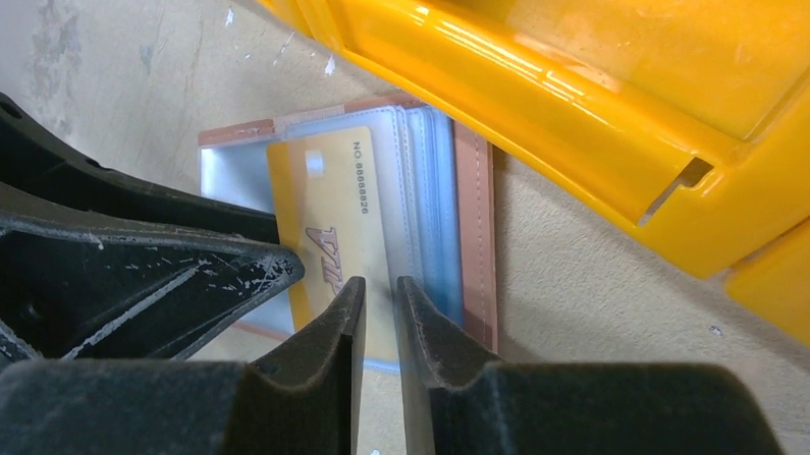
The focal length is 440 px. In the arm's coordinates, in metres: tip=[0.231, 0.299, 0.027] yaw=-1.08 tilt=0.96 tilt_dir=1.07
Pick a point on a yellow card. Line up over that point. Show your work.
Yellow card: at (322, 165)
Going straight down, the gripper lands at: (413, 274)
Gap right in the image ≈ -0.028 m
Gap up in the image ≈ 0.040 m
Image right, in the arm's axes = (cos(yaw), sin(yaw)) = (cos(-1.08), sin(-1.08)) = (0.471, -0.882)
Image up, in the arm's axes = (-sin(yaw), cos(yaw)) = (0.882, 0.471)
Move = gap right · image right + gap up · image up = -0.028 · (0.471, -0.882) + 0.040 · (0.882, 0.471) = (0.022, 0.044) m
Goal = tip + move = (0.231, 0.299) + (0.022, 0.044) = (0.253, 0.343) m
Distance to move = √(0.022² + 0.044²) = 0.049 m
Lined up already (within 0.02 m)? 0.049 ≥ 0.02, so no
